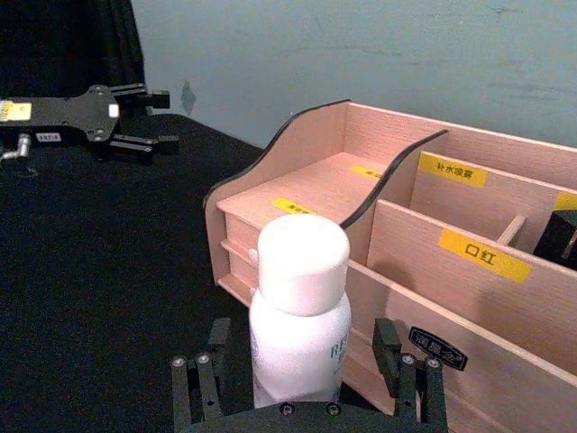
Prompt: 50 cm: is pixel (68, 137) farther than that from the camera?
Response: No.

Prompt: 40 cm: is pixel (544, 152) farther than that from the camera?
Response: No.

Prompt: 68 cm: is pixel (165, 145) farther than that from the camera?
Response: No.

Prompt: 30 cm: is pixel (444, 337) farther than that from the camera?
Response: No.

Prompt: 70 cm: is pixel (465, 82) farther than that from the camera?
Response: No.

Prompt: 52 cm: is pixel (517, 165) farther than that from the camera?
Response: No.

